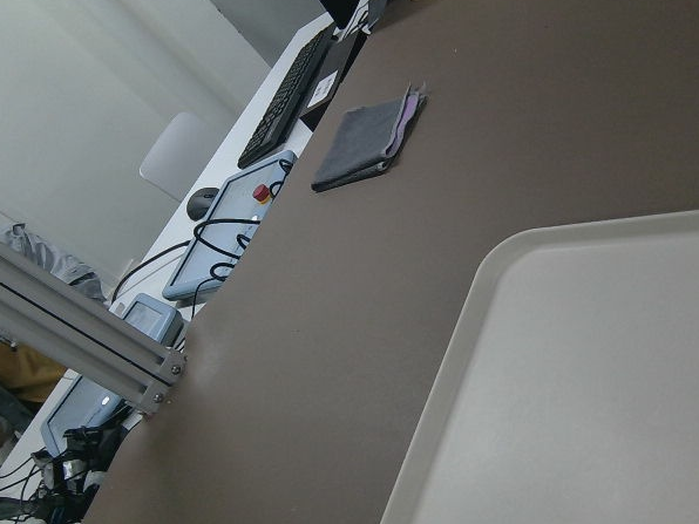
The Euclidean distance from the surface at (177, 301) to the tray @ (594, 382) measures 82.9 centimetres.
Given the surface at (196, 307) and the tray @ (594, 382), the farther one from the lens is the surface at (196, 307).
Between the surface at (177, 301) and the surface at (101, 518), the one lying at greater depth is the surface at (177, 301).
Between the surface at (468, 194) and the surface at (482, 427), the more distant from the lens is the surface at (468, 194).
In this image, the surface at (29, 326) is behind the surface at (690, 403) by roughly 24.4 centimetres.
